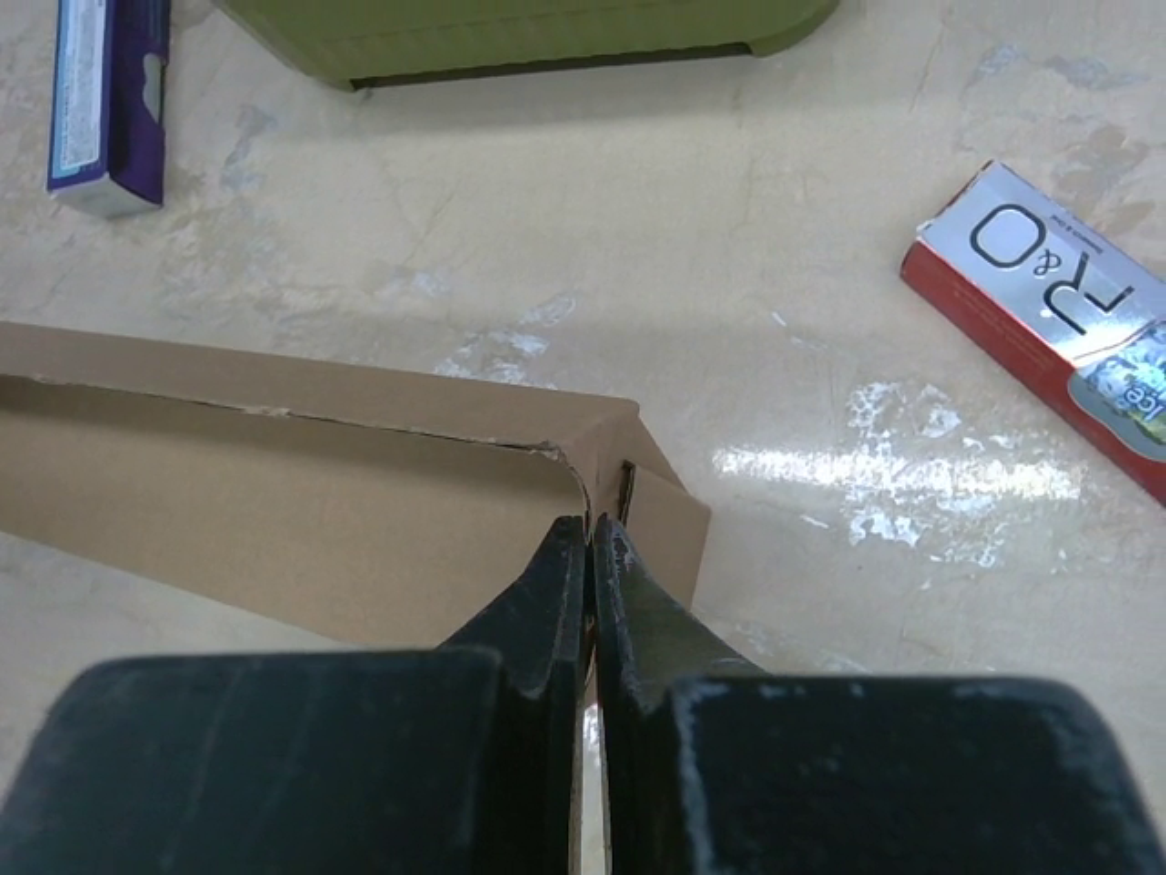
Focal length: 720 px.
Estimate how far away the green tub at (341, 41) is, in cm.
38.1
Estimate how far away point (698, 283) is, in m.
0.361
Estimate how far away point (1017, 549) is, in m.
0.308
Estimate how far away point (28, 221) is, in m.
0.487
